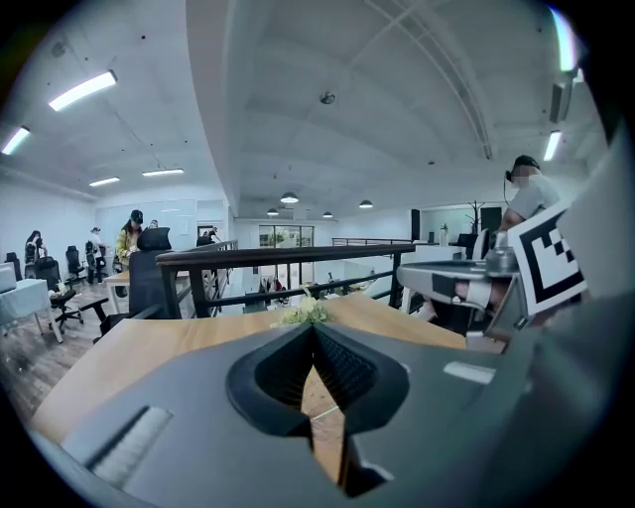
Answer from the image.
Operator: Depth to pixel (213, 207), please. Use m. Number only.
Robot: 4.33
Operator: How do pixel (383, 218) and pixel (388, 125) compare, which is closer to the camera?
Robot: pixel (388, 125)
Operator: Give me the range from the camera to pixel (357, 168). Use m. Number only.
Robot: 4.76
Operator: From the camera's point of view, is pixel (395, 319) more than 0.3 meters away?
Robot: Yes.
